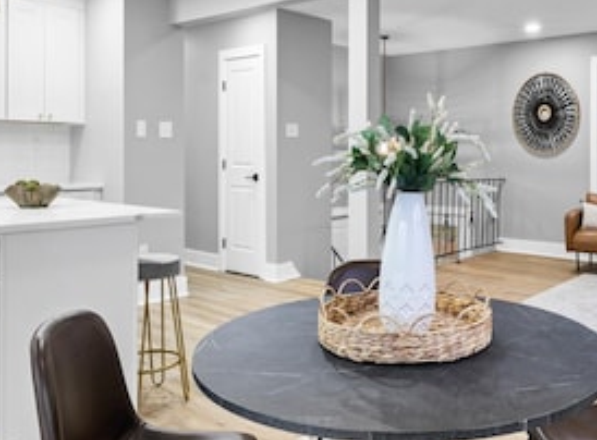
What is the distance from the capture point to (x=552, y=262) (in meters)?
7.04

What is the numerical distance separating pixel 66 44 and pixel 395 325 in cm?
501

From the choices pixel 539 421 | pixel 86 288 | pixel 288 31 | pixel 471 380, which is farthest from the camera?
pixel 288 31

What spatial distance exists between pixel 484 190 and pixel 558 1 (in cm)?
497

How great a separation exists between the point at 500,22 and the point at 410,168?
231 inches

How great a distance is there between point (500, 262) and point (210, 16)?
403 centimetres

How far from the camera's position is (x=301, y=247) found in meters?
6.11

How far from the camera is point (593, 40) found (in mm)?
6961

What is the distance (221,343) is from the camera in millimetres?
1600

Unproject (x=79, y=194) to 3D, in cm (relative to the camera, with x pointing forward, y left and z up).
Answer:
(555, 171, 22)

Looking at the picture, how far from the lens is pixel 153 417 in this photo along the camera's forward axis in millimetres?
3183

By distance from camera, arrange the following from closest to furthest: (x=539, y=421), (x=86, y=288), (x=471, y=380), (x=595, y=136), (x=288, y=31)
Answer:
(x=539, y=421) → (x=471, y=380) → (x=86, y=288) → (x=288, y=31) → (x=595, y=136)

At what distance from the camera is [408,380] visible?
4.40 ft

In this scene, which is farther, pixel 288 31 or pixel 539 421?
pixel 288 31

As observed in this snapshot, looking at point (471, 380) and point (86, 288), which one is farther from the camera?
point (86, 288)

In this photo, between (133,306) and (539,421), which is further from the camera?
(133,306)

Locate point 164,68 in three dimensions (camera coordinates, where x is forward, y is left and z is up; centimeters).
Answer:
(576, 112, 132)

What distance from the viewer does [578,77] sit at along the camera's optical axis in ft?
23.4

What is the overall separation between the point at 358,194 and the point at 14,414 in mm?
2383

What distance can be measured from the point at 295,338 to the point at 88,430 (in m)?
0.51

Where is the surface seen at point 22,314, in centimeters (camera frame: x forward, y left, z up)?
(267, 101, -35)

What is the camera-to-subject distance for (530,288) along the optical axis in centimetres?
572

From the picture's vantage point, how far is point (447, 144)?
1481 mm
